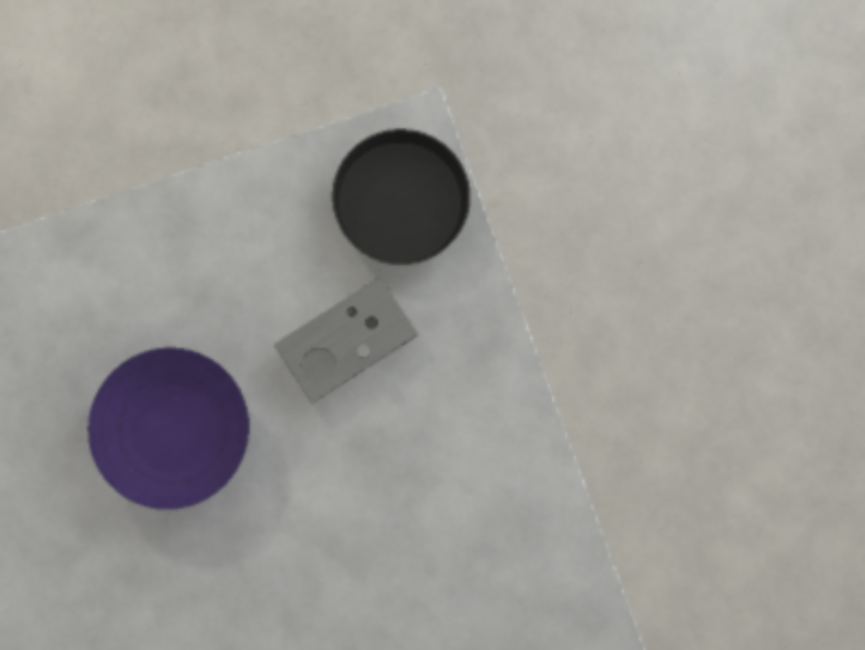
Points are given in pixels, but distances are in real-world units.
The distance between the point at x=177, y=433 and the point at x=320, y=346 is 15.9 cm.
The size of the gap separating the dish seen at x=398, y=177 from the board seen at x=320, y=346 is 1.3 cm.
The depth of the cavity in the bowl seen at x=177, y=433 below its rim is 3.2 cm.
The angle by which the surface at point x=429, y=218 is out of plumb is 90°.
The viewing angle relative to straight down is 9°.
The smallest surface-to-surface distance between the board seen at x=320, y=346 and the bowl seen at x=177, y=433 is 5.2 cm.
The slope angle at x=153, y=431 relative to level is 0°.
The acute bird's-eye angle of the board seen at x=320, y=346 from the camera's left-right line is 33°.
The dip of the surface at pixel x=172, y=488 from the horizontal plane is 36°.
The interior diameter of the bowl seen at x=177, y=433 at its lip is 14.7 cm.
